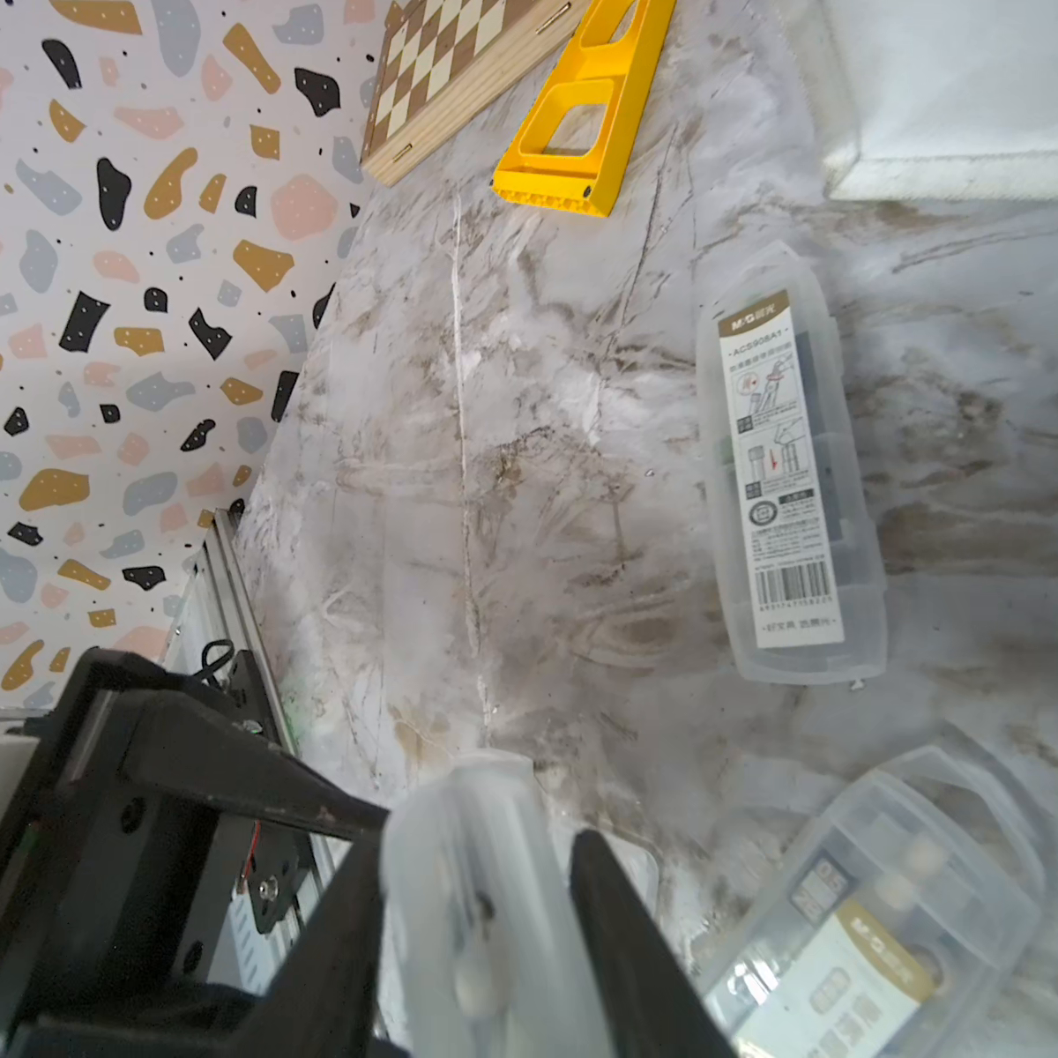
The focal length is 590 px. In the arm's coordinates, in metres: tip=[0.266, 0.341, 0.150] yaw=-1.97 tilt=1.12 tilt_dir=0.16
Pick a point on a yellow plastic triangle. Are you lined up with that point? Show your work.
Yellow plastic triangle: pixel (605, 71)
Spot straight below the gripper: (810, 837)
Offset right in the picture ~ -0.019 m
Offset up in the picture ~ 0.324 m
Picture right, in the arm's axes = (cos(yaw), sin(yaw)) = (cos(-1.97), sin(-1.97)) = (-0.389, -0.921)
Picture up, in the arm's axes = (-sin(yaw), cos(yaw)) = (0.921, -0.389)
Move = offset right * picture right + offset up * picture up = -0.019 * (-0.389, -0.921) + 0.324 * (0.921, -0.389) = (0.306, -0.109) m
New position = tip + move = (0.266, 0.341) + (0.306, -0.109) = (0.572, 0.232) m
Length of the move = sqrt(0.306**2 + (-0.109)**2) = 0.325 m
Lined up (within 0.02 m)? 0.325 >= 0.02, so no
